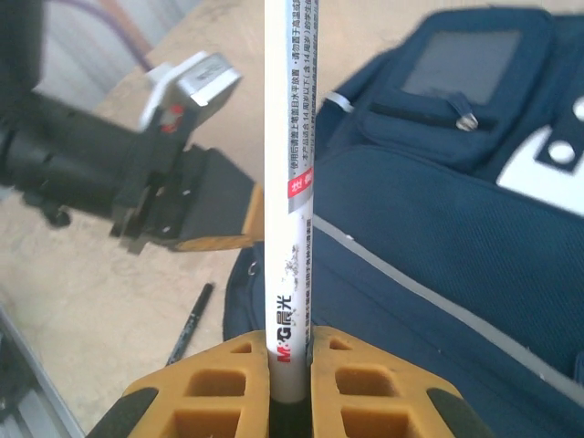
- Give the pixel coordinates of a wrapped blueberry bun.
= No wrapped blueberry bun visible
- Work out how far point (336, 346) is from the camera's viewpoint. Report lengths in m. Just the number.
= 0.083
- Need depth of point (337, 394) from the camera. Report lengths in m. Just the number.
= 0.062
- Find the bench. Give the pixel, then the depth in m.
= Not in the image
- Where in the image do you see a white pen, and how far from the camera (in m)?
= (290, 137), 0.069 metres
